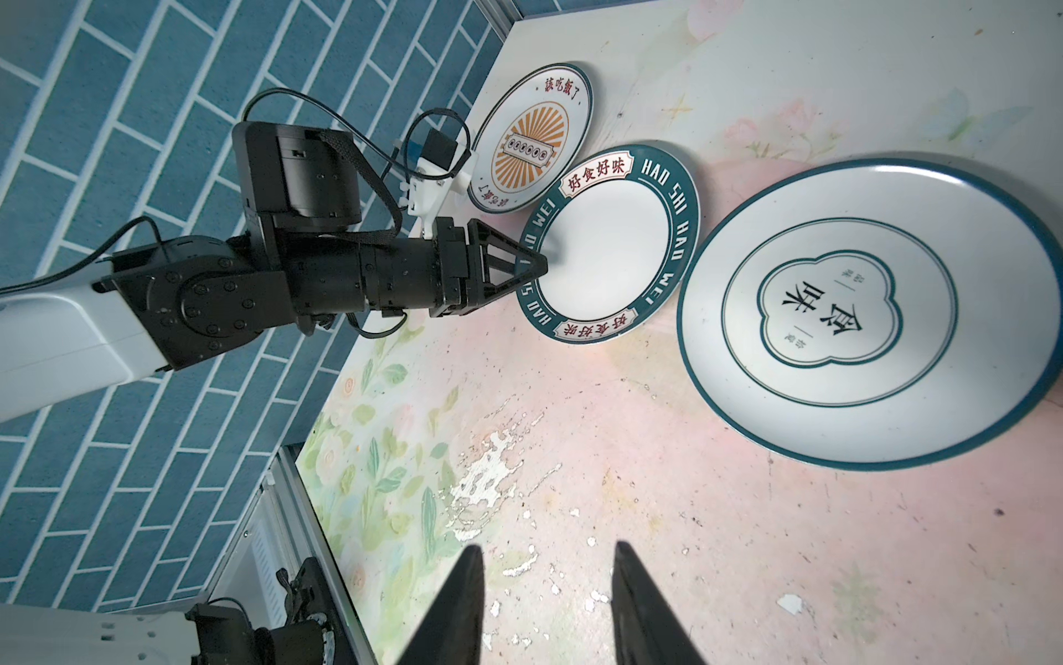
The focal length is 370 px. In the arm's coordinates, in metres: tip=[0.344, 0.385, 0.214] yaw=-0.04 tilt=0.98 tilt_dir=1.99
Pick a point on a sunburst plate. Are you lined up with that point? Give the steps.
Sunburst plate: at (530, 149)
Where the gripper would land, going straight down: (703, 526)
Offset right in the picture ≈ -0.132 m
Offset up in the picture ≈ 0.372 m
Picture right, in the arm's axes = (cos(yaw), sin(yaw)) = (cos(-0.04), sin(-0.04)) = (0.999, -0.040)
Picture up, in the arm's axes = (-sin(yaw), cos(yaw)) = (0.040, 0.999)
Move = offset right * picture right + offset up * picture up = -0.132 * (0.999, -0.040) + 0.372 * (0.040, 0.999) = (-0.117, 0.377) m
Goal = tip + move = (0.344, 0.385) + (-0.117, 0.377) = (0.227, 0.762) m
Length of the move = sqrt((-0.117)^2 + 0.377^2) = 0.395 m
Lined up (within 0.02 m)? 0.395 >= 0.02, so no
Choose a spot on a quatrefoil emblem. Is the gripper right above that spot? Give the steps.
Quatrefoil emblem: at (863, 310)
Where the gripper would land, going straight down: (703, 526)
Offset right in the picture ≈ 0.112 m
Offset up in the picture ≈ 0.117 m
Picture right, in the arm's axes = (cos(yaw), sin(yaw)) = (cos(-0.04), sin(-0.04)) = (0.999, -0.040)
Picture up, in the arm's axes = (-sin(yaw), cos(yaw)) = (0.040, 0.999)
Move = offset right * picture right + offset up * picture up = 0.112 * (0.999, -0.040) + 0.117 * (0.040, 0.999) = (0.117, 0.112) m
Goal = tip + move = (0.344, 0.385) + (0.117, 0.112) = (0.461, 0.497) m
Length of the move = sqrt(0.117^2 + 0.112^2) = 0.162 m
Lined up (within 0.02 m)? 0.162 >= 0.02, so no
